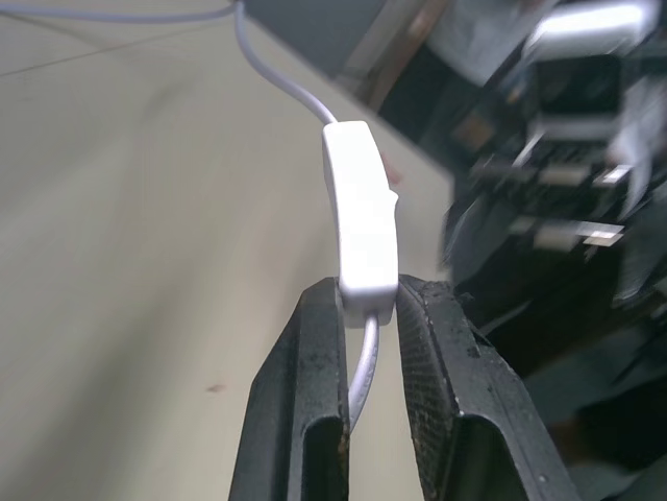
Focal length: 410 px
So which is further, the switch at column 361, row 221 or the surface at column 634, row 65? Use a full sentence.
Between the switch at column 361, row 221 and the surface at column 634, row 65, the greater distance from the camera belongs to the surface at column 634, row 65.
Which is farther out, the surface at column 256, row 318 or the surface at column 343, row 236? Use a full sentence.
Between the surface at column 256, row 318 and the surface at column 343, row 236, the greater distance from the camera belongs to the surface at column 256, row 318.
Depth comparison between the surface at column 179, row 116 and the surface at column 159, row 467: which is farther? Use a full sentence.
When the surface at column 179, row 116 and the surface at column 159, row 467 are compared by camera distance, the farther is the surface at column 179, row 116.
